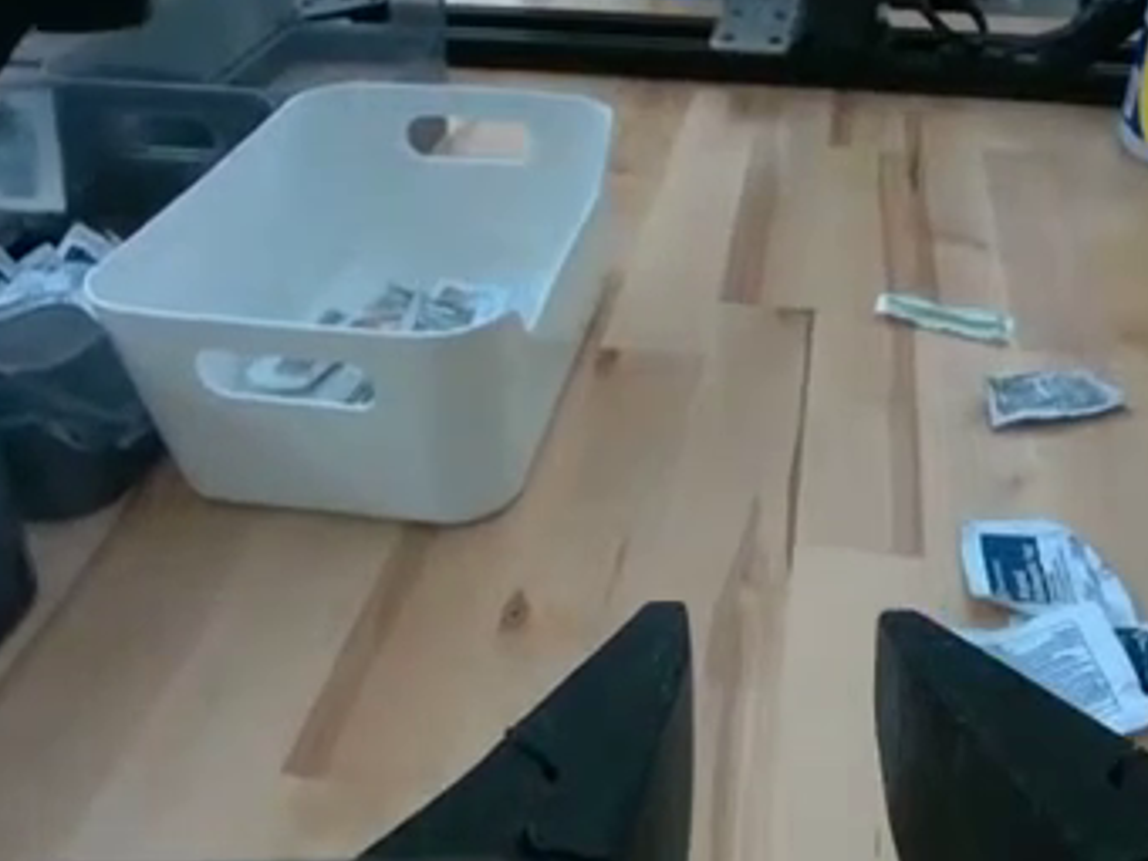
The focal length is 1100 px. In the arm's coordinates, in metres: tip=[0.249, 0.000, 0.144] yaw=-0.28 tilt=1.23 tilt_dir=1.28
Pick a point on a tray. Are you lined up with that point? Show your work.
Tray: pixel (352, 302)
Going straight down, the gripper lands: below the image
Offset right in the image ≈ -0.166 m
Offset up in the image ≈ 0.363 m
Image right, in the arm's axes = (cos(yaw), sin(yaw)) = (cos(-0.28), sin(-0.28)) = (0.961, -0.276)
Image up, in the arm's axes = (-sin(yaw), cos(yaw)) = (0.276, 0.961)
Move = offset right * image right + offset up * image up = -0.166 * (0.961, -0.276) + 0.363 * (0.276, 0.961) = (-0.059, 0.395) m
New position = tip + move = (0.249, 0.000) + (-0.059, 0.395) = (0.190, 0.395) m
Length of the move = sqrt((-0.059)^2 + 0.395^2) = 0.399 m
Lined up (within 0.02 m)? 0.399 >= 0.02, so no
